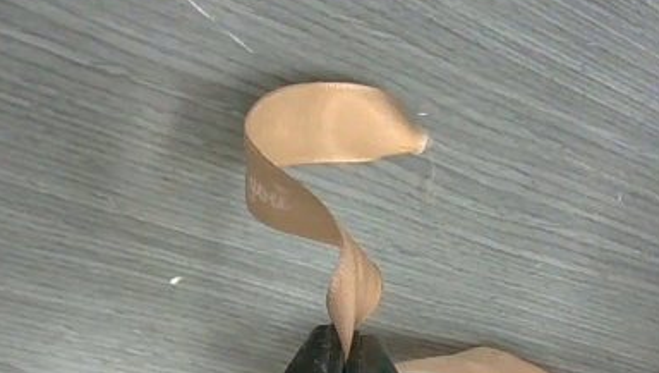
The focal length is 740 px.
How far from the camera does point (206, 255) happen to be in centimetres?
22.4

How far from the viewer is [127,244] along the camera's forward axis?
0.215m

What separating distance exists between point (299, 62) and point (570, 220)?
119 millimetres

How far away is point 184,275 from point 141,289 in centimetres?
1.3

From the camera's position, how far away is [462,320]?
0.856 ft

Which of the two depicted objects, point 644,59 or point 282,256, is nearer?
point 282,256

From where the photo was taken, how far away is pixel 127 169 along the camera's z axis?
0.212 m

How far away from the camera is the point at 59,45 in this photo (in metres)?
0.202

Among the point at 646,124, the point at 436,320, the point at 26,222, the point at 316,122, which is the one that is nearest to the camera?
the point at 26,222

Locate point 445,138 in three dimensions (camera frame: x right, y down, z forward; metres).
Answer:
(0.039, -0.016, 0.249)

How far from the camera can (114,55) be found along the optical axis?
0.207m

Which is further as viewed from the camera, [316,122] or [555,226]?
[555,226]

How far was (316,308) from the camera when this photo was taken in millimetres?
240

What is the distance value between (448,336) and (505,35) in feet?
0.345

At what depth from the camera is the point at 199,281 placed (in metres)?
0.224

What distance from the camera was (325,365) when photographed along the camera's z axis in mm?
117

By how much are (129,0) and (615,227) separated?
0.192 metres

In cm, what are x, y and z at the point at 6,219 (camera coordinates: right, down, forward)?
(-8.7, 0.9, 20.2)

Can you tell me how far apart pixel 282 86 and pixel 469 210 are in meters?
0.079

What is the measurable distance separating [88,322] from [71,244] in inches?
0.92

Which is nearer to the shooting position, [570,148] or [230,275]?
[230,275]

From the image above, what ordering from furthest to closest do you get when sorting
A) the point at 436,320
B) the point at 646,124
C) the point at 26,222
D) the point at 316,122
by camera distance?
the point at 646,124
the point at 436,320
the point at 316,122
the point at 26,222

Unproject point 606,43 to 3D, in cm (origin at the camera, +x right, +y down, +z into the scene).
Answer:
(10.0, -5.1, 26.7)
